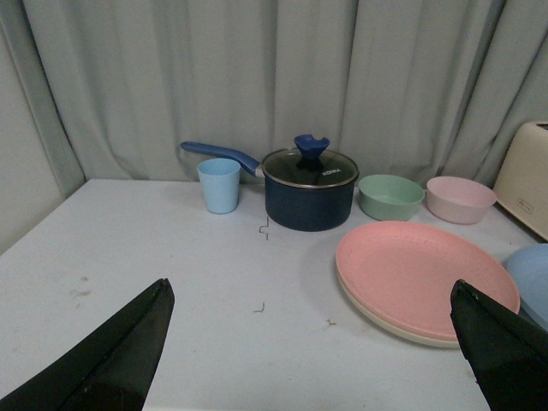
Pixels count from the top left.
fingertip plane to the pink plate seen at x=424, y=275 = 28.9cm
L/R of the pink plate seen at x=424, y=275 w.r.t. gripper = right
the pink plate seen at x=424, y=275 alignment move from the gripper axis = right 20.2cm and down 24.7cm
